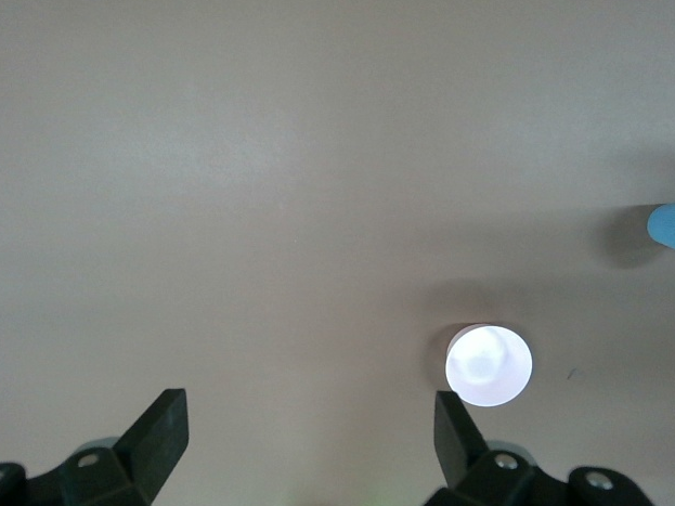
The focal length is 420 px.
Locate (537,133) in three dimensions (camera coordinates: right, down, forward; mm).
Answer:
(273, -162, 569)

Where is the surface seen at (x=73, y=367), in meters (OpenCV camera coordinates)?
(-0.414, 0.180, 0.649)

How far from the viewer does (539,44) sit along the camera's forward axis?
0.550m

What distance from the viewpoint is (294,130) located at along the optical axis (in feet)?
1.898

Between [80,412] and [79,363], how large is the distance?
8.4cm

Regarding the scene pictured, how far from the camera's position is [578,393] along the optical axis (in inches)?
24.81

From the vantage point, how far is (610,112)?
0.562 meters

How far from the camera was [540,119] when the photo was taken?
0.566 metres

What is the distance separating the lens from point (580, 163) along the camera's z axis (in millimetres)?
574

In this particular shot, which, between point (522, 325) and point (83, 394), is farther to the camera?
point (83, 394)

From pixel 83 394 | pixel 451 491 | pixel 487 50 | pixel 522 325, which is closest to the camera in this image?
pixel 451 491

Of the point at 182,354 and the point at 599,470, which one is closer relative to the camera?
the point at 599,470

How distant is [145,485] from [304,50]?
0.554m

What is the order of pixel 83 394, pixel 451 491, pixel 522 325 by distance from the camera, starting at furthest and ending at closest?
pixel 83 394, pixel 522 325, pixel 451 491

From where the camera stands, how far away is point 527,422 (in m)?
0.640

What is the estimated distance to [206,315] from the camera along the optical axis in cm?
62.8

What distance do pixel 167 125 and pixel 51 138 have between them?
0.556 ft

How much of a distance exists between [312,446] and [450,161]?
0.481 meters

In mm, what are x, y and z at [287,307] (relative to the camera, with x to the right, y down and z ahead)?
(-74, 80, 622)

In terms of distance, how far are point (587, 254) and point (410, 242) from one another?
254mm

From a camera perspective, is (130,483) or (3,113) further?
(3,113)

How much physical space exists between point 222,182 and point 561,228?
1.584ft

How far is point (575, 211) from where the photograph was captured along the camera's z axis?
0.585 meters
